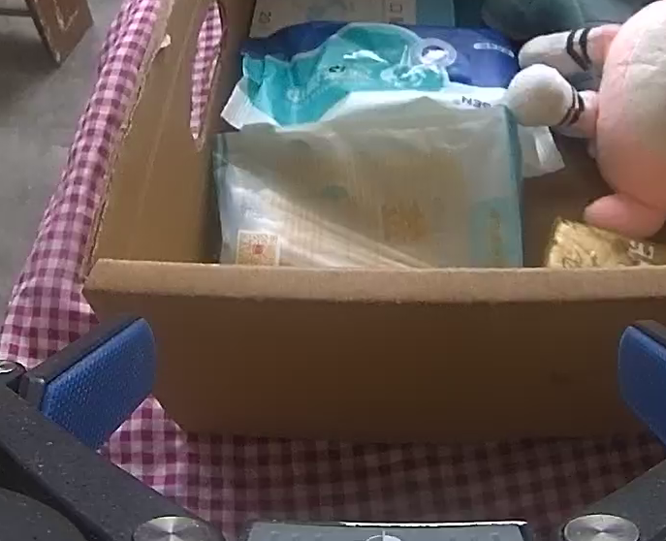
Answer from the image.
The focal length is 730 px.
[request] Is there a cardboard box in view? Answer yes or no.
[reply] yes
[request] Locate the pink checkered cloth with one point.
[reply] 76,175
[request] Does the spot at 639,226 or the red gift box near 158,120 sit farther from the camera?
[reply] I can't tell, because I don't see any red gift box.
